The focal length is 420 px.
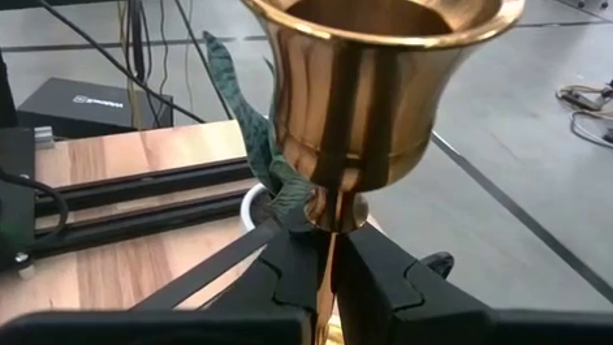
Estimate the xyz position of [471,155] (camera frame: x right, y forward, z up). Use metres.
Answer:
(0.871, 2.289, 0.092)

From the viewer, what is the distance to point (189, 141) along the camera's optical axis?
22.08 inches

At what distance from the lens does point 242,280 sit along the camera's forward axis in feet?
0.225

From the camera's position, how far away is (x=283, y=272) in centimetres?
7.1

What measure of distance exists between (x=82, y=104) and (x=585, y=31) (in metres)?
4.554

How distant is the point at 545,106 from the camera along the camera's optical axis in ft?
9.434

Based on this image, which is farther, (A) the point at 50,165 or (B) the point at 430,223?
(B) the point at 430,223

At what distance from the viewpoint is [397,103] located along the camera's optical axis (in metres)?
0.070

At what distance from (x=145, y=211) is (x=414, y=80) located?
427 millimetres

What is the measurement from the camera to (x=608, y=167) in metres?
2.412

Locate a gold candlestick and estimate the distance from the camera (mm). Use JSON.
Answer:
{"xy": [374, 60], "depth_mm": 64}

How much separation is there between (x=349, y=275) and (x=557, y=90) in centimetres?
354.2

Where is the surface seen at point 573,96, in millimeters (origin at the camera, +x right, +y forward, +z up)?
(1845, 2998, 526)

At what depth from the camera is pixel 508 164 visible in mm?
2277

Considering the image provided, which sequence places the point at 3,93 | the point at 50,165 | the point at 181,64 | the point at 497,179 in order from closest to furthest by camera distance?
1. the point at 50,165
2. the point at 3,93
3. the point at 497,179
4. the point at 181,64

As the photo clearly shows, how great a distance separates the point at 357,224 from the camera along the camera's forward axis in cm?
9.3

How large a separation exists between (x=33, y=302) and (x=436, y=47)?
419 mm

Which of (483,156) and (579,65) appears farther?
(579,65)
